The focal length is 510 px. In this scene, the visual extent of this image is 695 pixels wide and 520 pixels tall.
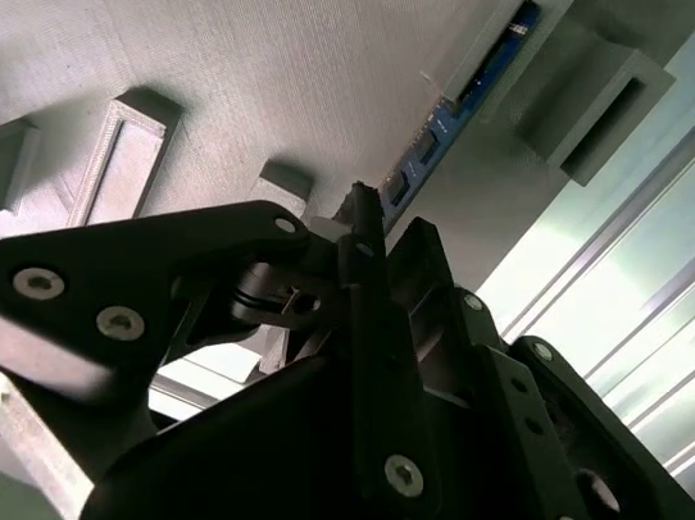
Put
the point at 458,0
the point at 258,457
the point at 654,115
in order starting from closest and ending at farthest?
the point at 258,457
the point at 458,0
the point at 654,115

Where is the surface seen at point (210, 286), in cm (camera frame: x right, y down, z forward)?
(-2.7, 0.5, 10.2)

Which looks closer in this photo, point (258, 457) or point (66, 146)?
point (258, 457)

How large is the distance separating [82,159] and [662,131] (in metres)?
0.19

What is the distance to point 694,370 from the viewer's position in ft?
0.71

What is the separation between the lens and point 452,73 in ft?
0.44

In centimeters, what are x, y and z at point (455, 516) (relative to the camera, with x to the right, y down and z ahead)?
(1.5, 3.6, 7.0)

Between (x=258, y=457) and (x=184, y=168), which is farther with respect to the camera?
(x=184, y=168)

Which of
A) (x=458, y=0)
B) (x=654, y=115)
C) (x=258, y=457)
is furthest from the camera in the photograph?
(x=654, y=115)

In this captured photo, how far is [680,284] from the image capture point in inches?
7.67

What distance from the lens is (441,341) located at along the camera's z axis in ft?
0.38

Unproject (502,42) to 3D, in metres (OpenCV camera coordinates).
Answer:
(0.039, -0.055, 0.127)

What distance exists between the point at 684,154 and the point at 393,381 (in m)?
0.15

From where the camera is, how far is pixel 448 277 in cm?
13.2

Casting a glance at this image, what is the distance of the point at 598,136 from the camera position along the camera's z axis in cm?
13.9

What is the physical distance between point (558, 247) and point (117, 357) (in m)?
0.16

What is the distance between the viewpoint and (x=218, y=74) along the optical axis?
0.15 meters

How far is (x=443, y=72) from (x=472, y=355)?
82 mm

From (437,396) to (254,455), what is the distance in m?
0.04

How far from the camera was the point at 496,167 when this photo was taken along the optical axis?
16.7cm

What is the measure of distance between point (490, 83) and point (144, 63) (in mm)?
101

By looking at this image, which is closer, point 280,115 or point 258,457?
point 258,457

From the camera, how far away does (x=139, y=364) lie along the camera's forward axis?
0.227 feet
